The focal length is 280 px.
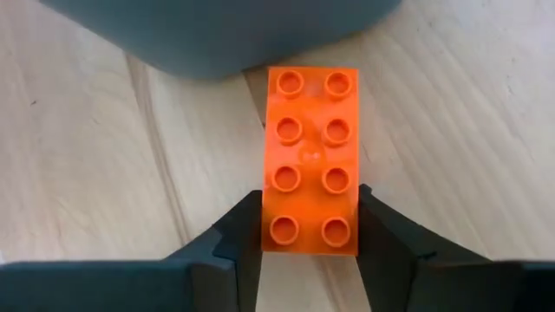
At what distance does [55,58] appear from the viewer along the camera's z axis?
0.394 ft

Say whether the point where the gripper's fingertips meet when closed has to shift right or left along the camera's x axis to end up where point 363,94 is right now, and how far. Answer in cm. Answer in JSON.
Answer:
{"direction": "right", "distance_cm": 2.2}

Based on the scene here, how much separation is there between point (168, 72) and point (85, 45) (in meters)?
0.048

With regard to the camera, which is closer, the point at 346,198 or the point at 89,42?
the point at 346,198

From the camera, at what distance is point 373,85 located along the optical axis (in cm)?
10.9

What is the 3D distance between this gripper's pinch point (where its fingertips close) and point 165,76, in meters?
0.078

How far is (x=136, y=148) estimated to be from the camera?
0.112 meters

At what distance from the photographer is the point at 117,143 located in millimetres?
113

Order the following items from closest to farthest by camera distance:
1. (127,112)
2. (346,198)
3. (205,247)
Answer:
(205,247), (346,198), (127,112)

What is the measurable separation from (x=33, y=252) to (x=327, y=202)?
4.57 inches

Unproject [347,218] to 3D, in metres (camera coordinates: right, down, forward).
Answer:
(0.021, 0.019, 0.089)

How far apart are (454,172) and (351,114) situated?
0.046m

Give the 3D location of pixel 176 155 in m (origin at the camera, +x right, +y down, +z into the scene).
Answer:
(-0.041, -0.001, 0.110)

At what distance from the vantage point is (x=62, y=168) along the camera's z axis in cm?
11.3

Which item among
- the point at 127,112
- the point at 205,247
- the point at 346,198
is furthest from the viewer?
the point at 127,112

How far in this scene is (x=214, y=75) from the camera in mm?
106

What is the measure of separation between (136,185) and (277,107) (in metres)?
0.064

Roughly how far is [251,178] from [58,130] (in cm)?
8.4

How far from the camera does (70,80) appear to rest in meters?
0.118

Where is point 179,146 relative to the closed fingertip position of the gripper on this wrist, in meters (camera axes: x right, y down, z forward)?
(-0.049, -0.024, 0.001)

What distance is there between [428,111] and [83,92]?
14.0 centimetres

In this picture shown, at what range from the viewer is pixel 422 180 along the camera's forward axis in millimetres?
103

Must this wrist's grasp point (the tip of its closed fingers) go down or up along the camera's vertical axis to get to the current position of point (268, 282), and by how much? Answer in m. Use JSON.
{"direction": "down", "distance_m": 0.026}

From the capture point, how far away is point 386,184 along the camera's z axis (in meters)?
0.103

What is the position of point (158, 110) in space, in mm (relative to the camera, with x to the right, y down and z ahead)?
(-49, -20, 114)
